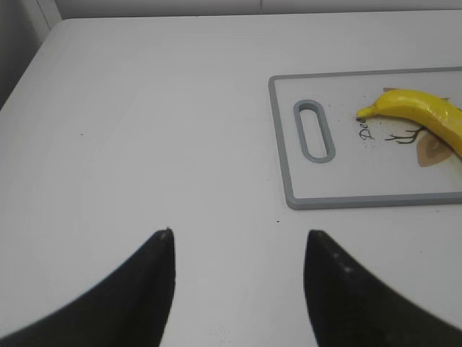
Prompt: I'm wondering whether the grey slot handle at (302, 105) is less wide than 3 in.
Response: Yes.

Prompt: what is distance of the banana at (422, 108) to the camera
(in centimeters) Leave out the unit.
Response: 43.7

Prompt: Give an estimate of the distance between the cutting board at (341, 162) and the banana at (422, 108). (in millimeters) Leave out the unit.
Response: 123

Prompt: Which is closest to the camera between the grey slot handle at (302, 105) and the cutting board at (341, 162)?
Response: cutting board

